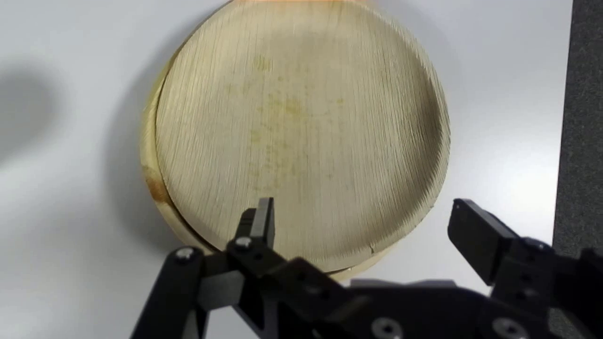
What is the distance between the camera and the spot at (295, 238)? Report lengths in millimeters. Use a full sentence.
The z-distance from the camera to the spot at (295, 238) is 295 millimeters.
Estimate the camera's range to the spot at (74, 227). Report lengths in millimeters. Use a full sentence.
Relative to the camera, the spot at (74, 227) sits at a depth of 303 millimeters.
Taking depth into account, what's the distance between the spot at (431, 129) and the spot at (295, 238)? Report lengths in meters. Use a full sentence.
The straight-line distance between the spot at (431, 129) and the spot at (295, 238) is 0.159 meters.
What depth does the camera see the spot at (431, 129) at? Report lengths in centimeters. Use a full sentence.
Seen from the camera, the spot at (431, 129) lies at a depth of 29.4 centimeters.
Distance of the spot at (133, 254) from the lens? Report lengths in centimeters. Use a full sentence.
From the lens, the spot at (133, 254) is about 30.5 centimeters away.
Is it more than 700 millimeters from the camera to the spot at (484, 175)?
no
